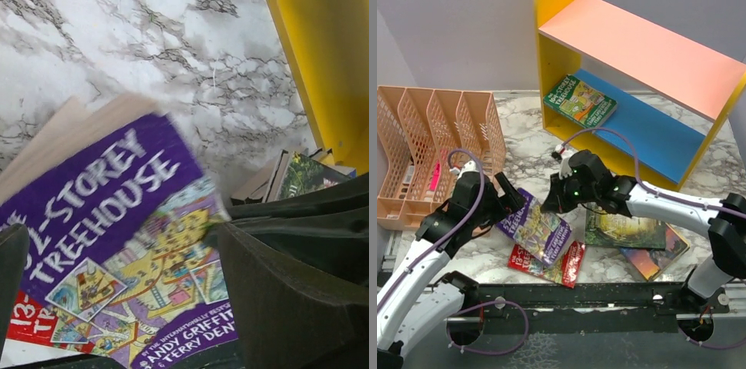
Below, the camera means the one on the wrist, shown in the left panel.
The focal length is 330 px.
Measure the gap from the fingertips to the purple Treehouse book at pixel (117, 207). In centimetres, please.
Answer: 4.0 centimetres
